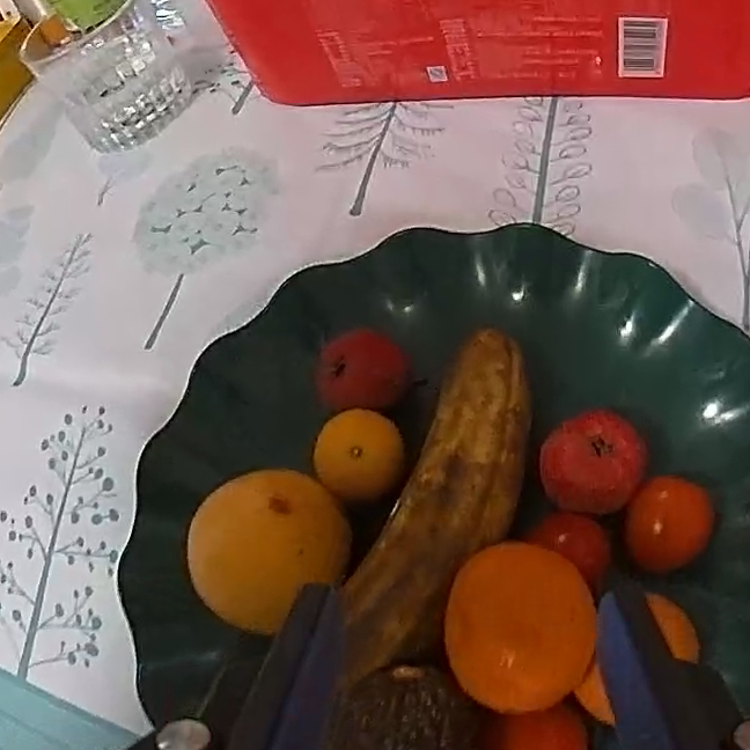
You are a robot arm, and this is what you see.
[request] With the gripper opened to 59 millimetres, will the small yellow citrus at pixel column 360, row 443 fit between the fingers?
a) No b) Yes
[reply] b
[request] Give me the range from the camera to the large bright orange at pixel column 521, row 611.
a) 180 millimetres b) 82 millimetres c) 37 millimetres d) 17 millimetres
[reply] a
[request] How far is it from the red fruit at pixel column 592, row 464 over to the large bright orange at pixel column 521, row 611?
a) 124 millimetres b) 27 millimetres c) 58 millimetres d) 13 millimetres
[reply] c
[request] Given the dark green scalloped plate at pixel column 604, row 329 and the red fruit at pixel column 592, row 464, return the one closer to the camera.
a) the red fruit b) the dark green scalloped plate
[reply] a
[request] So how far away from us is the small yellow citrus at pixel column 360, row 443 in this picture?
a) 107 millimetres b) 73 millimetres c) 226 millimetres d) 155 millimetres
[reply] c
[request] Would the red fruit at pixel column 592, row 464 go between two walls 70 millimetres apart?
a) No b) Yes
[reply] b
